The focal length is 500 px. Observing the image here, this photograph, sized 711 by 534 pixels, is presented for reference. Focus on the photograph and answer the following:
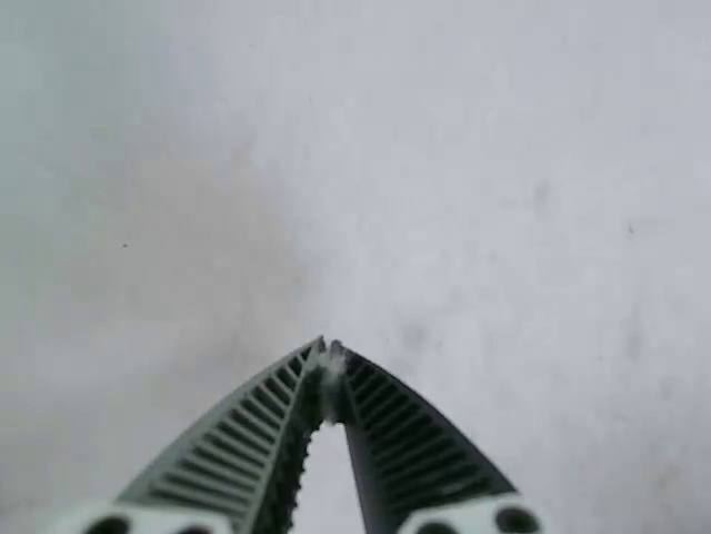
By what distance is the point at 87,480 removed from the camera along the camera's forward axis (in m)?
0.143

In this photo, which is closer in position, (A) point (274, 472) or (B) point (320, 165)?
(A) point (274, 472)

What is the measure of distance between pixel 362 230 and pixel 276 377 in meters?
0.055

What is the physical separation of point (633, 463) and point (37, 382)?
176mm

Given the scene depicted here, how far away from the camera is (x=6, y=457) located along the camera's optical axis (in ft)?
0.465

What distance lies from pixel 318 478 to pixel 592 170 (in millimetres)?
122

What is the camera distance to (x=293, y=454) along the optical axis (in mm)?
98

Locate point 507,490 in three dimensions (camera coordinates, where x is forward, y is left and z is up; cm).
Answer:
(8.2, -2.5, -3.6)

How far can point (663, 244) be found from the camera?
6.00 inches

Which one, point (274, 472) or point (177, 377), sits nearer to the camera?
point (274, 472)

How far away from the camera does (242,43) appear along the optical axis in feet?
0.478

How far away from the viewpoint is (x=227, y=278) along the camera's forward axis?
5.72 inches

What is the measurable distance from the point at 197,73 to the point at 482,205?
91 mm

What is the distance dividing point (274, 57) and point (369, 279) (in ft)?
0.230

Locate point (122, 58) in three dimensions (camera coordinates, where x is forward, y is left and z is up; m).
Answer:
(0.144, 0.066, 0.060)

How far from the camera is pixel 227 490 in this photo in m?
0.082

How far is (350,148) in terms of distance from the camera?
0.484 feet

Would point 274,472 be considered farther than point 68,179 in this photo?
No

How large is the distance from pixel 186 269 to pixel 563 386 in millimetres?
116

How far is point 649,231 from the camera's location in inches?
5.99

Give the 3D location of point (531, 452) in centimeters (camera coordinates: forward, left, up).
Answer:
(15.0, -5.2, -5.5)
